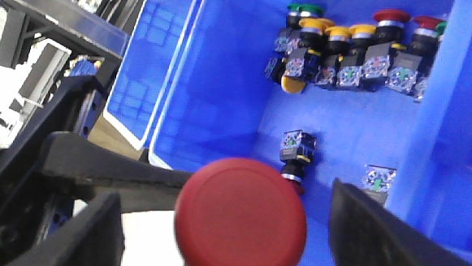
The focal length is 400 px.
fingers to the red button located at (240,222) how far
About 0.8 centimetres straight-line.
